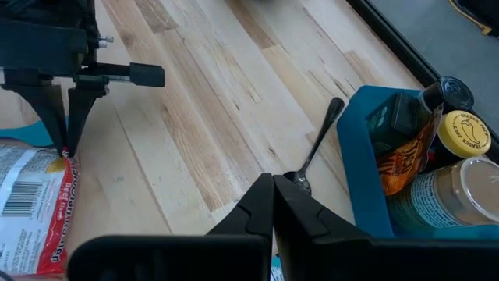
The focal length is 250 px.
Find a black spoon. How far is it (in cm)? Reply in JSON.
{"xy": [297, 176], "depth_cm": 30.0}
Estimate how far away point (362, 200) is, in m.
0.288
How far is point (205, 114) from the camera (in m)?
0.327
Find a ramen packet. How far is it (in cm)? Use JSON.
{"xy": [402, 163], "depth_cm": 26.6}
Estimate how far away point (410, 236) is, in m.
0.296
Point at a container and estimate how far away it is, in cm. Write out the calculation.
Pixel: (449, 199)
Opposite edges: (441, 169), (446, 227)
Size in pixels = sqrt((446 - 441)^2 + (227 - 169)^2) = 58 px
Actual size: about 5.6 cm
Depth = focal length * actual size / size in pixels = 250 * 5.6 / 58 = 24.1 cm
